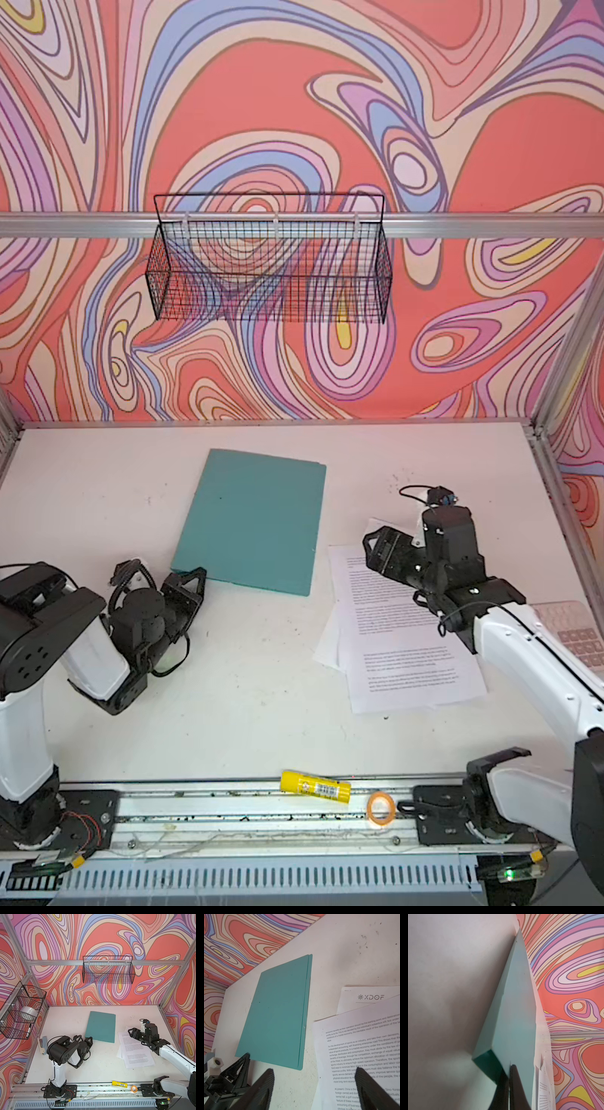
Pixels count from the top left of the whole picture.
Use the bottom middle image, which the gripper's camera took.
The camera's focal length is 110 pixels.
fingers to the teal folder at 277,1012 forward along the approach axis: 0.259 m.
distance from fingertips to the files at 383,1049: 0.146 m.
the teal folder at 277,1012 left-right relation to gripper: Left.
